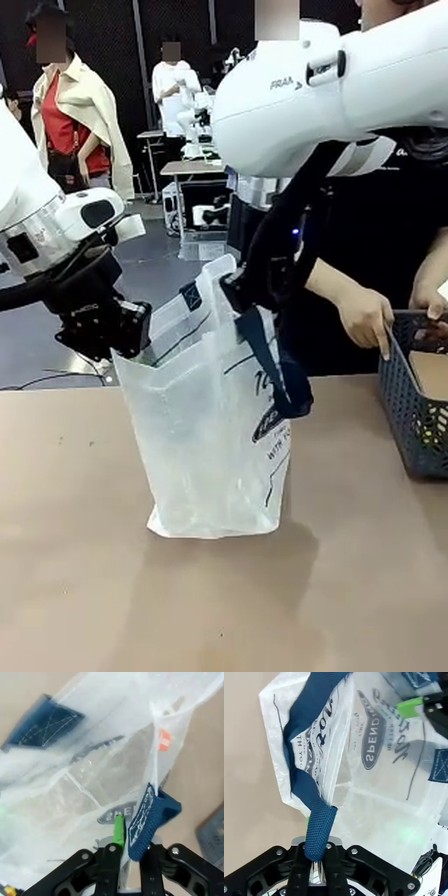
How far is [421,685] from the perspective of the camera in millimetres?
127

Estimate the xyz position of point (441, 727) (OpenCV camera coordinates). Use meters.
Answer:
(0.088, -0.046, 0.115)

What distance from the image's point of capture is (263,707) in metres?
0.303

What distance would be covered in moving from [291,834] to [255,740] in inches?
8.89

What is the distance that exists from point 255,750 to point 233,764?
0.180ft

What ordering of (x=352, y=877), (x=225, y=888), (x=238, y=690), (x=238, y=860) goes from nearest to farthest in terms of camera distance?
(x=225, y=888) → (x=352, y=877) → (x=238, y=690) → (x=238, y=860)

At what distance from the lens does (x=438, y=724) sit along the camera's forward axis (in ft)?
0.380

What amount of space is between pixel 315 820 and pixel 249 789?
268 mm

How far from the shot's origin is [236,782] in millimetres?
308

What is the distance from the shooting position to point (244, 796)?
12.51 inches

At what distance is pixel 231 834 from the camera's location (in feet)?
1.021

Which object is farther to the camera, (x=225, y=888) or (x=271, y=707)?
(x=271, y=707)

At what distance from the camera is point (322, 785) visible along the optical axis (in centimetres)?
11.8

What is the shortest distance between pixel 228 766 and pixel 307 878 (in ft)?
1.017

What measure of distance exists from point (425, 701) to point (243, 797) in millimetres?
350

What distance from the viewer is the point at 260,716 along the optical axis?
1.019ft

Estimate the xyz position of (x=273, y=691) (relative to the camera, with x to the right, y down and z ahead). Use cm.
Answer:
(-12.5, -19.0, 29.5)

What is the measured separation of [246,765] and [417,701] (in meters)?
0.318

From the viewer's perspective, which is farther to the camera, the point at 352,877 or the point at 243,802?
the point at 243,802

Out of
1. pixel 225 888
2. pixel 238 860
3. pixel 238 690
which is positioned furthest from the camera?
pixel 238 860

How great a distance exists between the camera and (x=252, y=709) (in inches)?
11.87

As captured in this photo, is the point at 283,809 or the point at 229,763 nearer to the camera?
the point at 229,763

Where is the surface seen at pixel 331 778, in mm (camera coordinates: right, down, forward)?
(-3, -4, 116)
